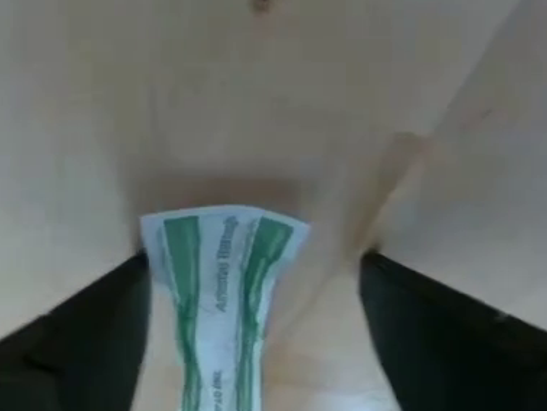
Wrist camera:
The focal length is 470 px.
<question>If this photo were flipped left-to-right, on which side would the long pale grey-green strip at 183,227 appear, right or left?</question>
<answer>Right.</answer>
<question>If the centre marker had to be moved to sit on the long pale grey-green strip at 183,227, should the marker go right or left?</question>
<answer>Left.</answer>
